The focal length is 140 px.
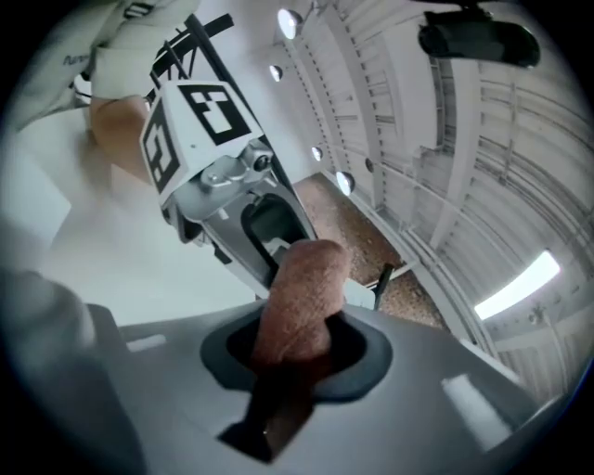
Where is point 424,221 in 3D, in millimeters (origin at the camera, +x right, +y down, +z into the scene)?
(2362, -196, 2110)

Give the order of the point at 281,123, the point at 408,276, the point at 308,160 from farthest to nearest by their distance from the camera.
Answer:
1. the point at 308,160
2. the point at 281,123
3. the point at 408,276

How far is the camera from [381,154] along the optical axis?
253.9 centimetres

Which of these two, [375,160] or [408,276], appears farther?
[375,160]

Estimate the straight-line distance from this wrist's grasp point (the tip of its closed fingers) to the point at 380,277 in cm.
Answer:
60.5

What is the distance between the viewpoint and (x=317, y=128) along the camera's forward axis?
5.084 m

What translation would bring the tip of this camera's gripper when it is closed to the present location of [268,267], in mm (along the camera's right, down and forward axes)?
(-18, -24, 4)

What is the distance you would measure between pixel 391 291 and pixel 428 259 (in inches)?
34.03

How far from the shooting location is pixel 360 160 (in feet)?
11.631

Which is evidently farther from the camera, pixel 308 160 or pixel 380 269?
pixel 308 160

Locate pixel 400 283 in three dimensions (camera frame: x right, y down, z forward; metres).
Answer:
(1.857, 0.950, 2.150)

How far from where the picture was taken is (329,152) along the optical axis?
5749mm

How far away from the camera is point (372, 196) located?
127.70 inches

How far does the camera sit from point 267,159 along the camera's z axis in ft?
0.394

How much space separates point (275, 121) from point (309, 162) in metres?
2.301

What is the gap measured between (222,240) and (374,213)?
3758 mm

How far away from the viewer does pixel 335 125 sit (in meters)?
3.655

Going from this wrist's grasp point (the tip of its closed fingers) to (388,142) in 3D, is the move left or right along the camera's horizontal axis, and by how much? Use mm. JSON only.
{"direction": "right", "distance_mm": 1729}

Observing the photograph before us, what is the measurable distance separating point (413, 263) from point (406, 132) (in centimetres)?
216.2

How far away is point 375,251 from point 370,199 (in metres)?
1.842

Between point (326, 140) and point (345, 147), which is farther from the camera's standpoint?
point (326, 140)

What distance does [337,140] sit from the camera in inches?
156.10

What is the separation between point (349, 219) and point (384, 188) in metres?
1.223

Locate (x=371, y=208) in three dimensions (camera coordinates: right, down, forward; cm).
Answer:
(194.1, -62.6, 347.2)

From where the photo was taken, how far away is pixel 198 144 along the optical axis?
3.10 inches

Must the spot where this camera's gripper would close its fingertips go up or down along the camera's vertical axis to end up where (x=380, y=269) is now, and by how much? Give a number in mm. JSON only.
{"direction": "down", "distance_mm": 704}

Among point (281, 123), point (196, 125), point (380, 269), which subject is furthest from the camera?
point (281, 123)
